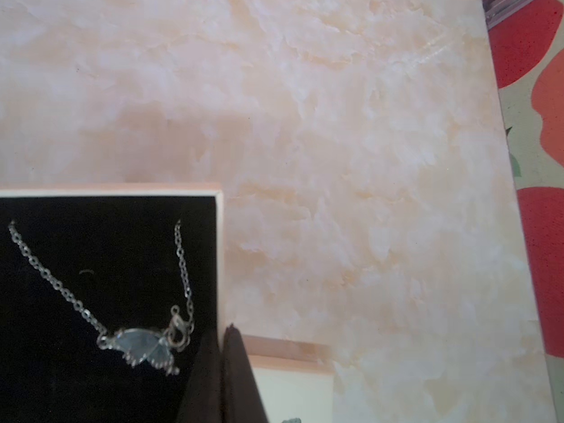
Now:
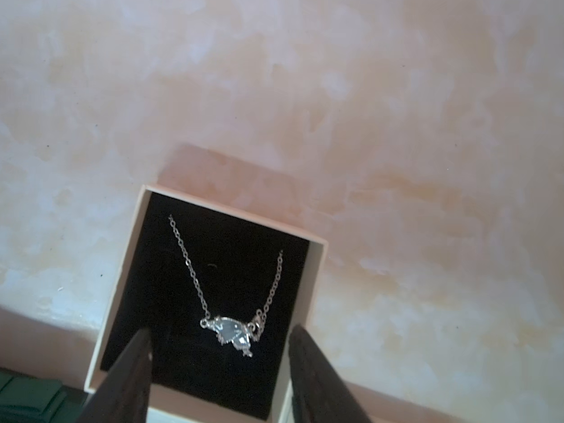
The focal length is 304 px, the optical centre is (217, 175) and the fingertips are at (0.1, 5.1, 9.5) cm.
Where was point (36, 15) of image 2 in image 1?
out of view
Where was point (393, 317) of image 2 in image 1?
[267, 280]
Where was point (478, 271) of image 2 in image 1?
[313, 240]
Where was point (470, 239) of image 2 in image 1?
[304, 220]
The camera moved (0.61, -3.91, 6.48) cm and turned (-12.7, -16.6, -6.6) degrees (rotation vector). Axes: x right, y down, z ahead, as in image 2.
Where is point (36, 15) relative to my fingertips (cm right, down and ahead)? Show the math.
Match in image 1: out of view, so can't triangulate
Depth by eye ≈ 16.5 cm
Right of the camera ≈ -9.9 cm
Down from the camera ≈ -8.1 cm
From the fingertips = (right, down, depth) − fingertips = (-9.9, -8.1, 16.5) − (0.1, 5.1, 9.5) = (-10.0, -13.2, 7.0) cm
Between the fingers? no
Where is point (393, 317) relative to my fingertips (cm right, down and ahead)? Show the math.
Match in image 1: (267, 280)
Lens distortion: small
With the camera's turn undone = (267, 280) rotated by (12.7, 16.6, 6.6) degrees = (350, 225)
Parallax in y = 225 − 317 = -92 px
Pixels from centre = 225 − 175 = 50 px
Depth = (focal length × move down − pixels from centre × move ahead) ÷ parallax = (304 × (-3.91) − 50 × 6.48) ÷ (-92) = (-1188.64 − 324) ÷ (-92) = -1512.64 ÷ (-92) = 16.4 cm
Right of the camera ≈ 9.5 cm
Down from the camera ≈ 7.1 cm
From the fingertips = (right, down, depth) − fingertips = (9.5, 7.1, 16.4) − (0.1, 5.1, 9.5) = (9.4, 2.0, 6.9) cm
Between the fingers? no
